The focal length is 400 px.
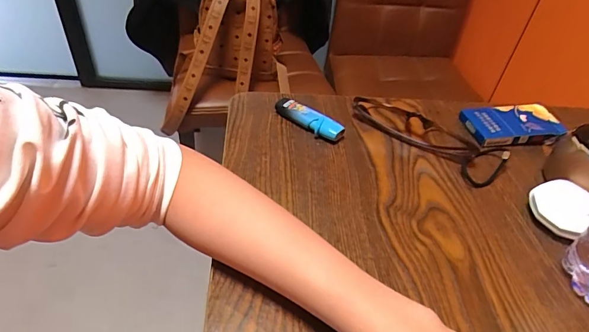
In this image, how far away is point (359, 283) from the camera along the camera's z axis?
0.807ft

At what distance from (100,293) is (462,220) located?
107.6cm

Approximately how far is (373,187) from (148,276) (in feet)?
3.127

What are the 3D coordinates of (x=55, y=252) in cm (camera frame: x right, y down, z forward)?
(-67.6, 24.6, 112.1)

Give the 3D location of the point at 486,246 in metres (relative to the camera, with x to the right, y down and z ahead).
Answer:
(0.161, 0.067, 0.332)

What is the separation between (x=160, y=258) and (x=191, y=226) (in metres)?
0.953

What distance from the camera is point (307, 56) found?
128.2 cm

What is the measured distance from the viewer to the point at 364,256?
0.315 metres

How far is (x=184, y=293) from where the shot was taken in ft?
3.699

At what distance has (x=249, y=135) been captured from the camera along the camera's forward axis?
1.364 ft

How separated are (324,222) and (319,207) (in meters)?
0.015

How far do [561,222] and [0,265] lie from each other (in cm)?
130.4

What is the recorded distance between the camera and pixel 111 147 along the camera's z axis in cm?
25.0

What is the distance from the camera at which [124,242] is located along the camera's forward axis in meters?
1.128

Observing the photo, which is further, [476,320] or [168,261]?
[168,261]

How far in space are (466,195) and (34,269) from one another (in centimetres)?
118.4

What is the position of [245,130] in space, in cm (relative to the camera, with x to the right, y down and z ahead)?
(-5.2, -3.8, 42.2)

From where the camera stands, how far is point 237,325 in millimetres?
263

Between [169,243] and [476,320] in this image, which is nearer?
[476,320]

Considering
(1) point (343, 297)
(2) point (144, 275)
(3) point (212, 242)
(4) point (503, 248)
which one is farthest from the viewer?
(2) point (144, 275)

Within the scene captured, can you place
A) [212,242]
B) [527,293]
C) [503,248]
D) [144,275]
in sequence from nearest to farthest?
[212,242]
[527,293]
[503,248]
[144,275]

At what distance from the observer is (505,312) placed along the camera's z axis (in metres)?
0.287

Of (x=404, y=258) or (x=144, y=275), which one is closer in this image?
(x=404, y=258)
